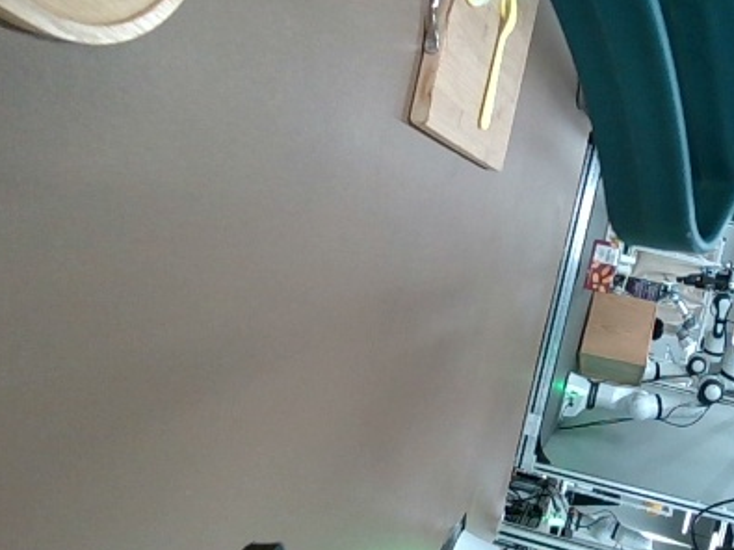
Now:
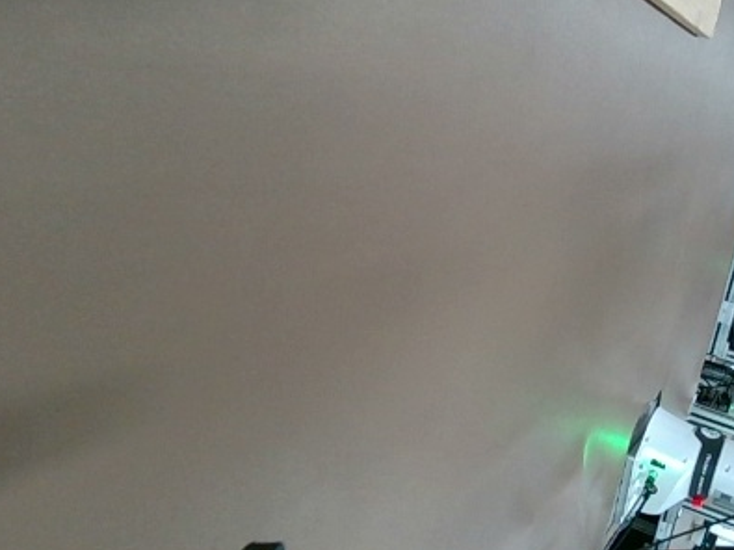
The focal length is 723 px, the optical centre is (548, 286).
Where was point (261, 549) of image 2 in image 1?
on the gripper
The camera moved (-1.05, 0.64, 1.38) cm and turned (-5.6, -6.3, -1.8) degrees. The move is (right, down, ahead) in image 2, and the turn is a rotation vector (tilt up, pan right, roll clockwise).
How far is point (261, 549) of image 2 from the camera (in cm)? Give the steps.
Same point in image 1: it moves with the camera, so can't triangulate
Estimated depth ≈ 14.4 cm
